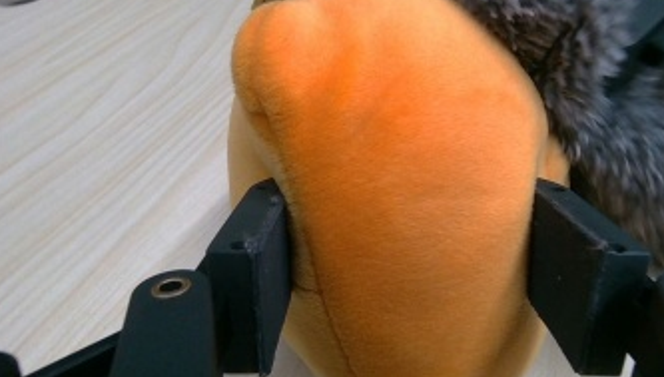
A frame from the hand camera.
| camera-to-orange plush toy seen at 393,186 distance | 0.08 meters |
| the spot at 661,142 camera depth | 0.11 meters |
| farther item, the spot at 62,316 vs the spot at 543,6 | the spot at 62,316 |
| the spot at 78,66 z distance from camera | 0.28 meters |
